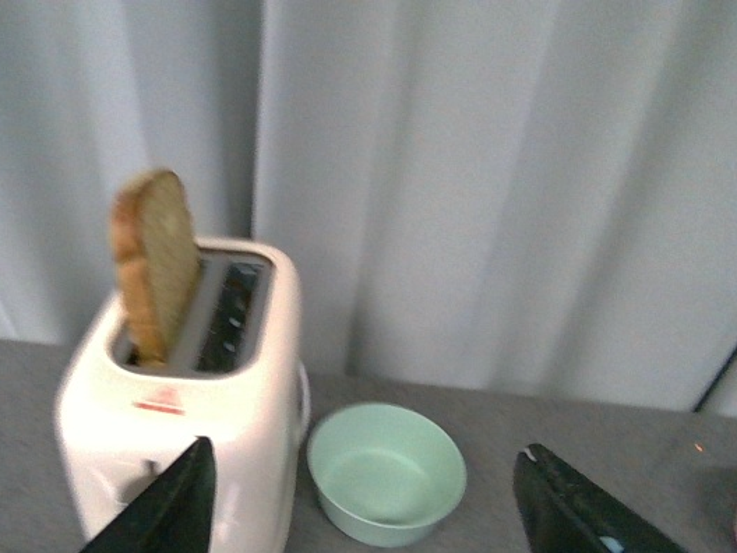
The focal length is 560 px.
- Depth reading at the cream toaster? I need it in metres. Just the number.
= 0.31
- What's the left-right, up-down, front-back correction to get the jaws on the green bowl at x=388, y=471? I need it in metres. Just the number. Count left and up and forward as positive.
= [-0.06, -0.26, 0.28]
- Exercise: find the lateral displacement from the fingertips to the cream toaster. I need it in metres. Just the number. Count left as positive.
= 0.05
